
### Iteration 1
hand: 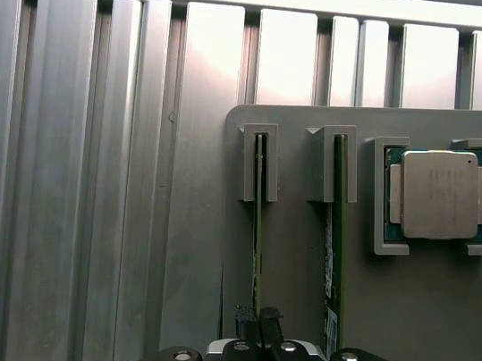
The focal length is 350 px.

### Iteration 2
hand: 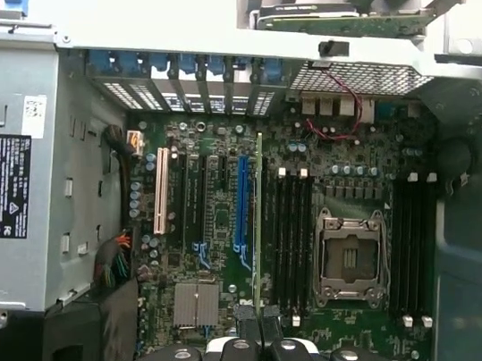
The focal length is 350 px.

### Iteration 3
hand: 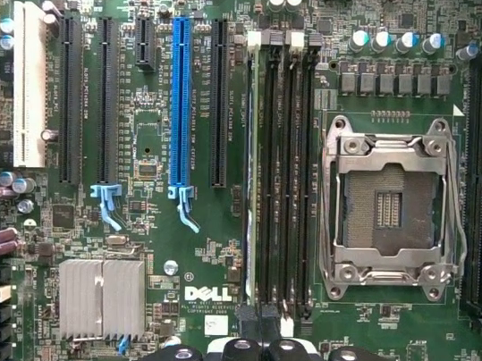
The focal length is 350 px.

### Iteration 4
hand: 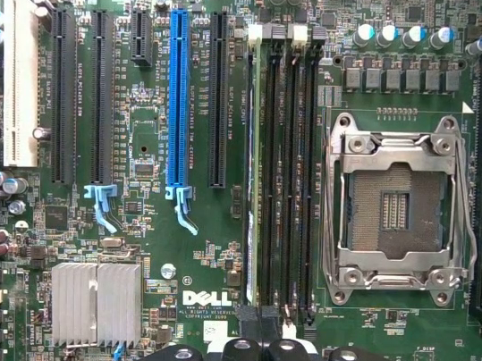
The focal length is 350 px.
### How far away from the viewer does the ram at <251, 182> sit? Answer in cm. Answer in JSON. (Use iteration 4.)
{"result_cm": 18.7}

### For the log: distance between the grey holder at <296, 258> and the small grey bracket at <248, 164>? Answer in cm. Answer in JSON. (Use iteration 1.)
{"result_cm": 5.6}

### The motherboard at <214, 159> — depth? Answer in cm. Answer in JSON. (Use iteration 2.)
{"result_cm": 36.6}

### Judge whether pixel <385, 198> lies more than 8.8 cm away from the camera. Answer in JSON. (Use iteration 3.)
{"result": true}

